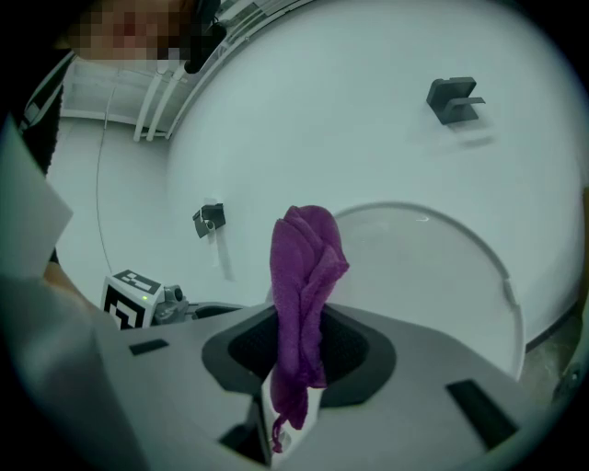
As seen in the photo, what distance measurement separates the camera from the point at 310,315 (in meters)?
0.09

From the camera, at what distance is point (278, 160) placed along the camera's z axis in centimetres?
49.6

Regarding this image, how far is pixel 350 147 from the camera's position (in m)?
0.37

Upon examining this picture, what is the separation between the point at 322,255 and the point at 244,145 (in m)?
0.71

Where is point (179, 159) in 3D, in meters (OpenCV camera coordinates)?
(-1.152, -0.743, 1.005)

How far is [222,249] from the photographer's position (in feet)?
2.32

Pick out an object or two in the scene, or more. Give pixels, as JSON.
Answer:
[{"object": "lid", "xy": [433, 275]}, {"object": "cloth", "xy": [303, 285]}]

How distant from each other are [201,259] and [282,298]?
1.00 metres

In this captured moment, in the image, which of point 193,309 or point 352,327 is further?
point 193,309

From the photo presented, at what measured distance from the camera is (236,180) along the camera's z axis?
0.61 meters

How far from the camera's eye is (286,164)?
1.575 feet

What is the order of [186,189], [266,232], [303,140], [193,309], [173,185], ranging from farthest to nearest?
1. [173,185]
2. [186,189]
3. [266,232]
4. [303,140]
5. [193,309]

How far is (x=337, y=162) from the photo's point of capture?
39.6 cm

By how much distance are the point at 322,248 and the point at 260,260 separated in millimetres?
511

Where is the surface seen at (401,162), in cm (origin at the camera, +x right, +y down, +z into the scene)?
(28.8, -20.5, 30.6)

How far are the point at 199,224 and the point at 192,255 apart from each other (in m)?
0.43

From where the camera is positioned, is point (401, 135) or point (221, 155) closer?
point (401, 135)

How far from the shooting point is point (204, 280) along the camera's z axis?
84.5cm
